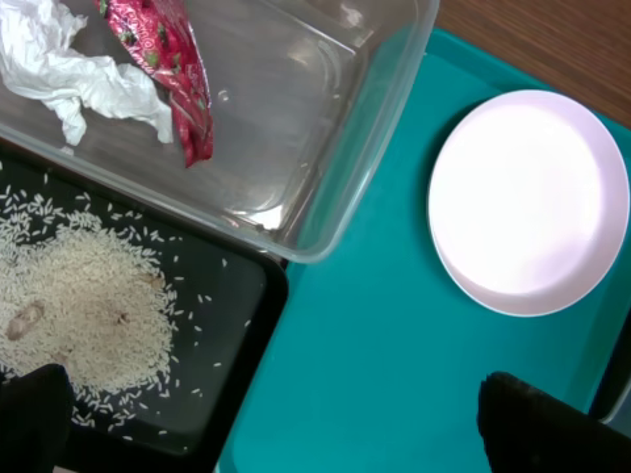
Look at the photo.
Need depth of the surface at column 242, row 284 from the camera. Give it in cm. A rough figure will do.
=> The distance between the lens and the surface at column 242, row 284 is 33 cm.
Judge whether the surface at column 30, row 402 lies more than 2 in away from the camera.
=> yes
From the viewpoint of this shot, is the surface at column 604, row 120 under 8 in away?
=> no
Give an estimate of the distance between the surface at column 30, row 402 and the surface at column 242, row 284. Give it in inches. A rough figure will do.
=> The direct distance between the surface at column 30, row 402 and the surface at column 242, row 284 works out to 10 in.
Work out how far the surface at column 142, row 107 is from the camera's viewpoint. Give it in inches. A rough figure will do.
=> In this image, the depth of the surface at column 142, row 107 is roughly 11 in.
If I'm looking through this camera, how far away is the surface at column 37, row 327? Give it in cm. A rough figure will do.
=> The camera sees the surface at column 37, row 327 at a depth of 29 cm.
